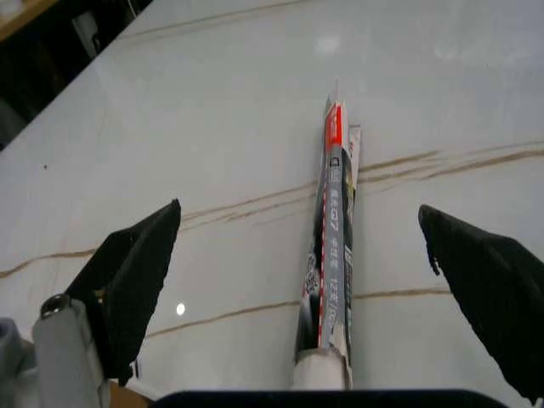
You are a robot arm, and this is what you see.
As the crow flies, the point at (x=117, y=150) to the wrapper at (x=333, y=239) is 11 inches.
Between the wrapper at (x=333, y=239) and the point at (x=266, y=277), the more distant from the lens is the point at (x=266, y=277).
In the comparison between the point at (x=162, y=197) and the point at (x=208, y=28), the closer to the camera is the point at (x=162, y=197).
